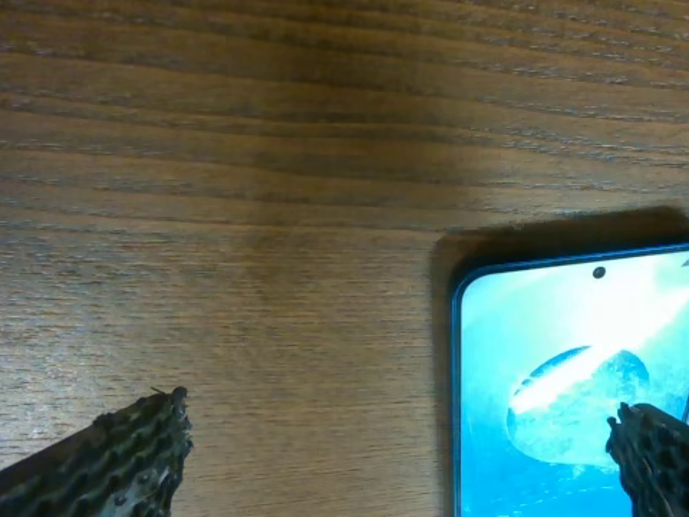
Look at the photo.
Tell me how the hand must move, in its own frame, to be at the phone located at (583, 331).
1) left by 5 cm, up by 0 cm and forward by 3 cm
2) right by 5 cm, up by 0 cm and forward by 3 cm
2
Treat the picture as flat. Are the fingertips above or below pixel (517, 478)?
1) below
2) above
2
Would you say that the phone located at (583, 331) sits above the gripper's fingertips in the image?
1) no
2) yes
2
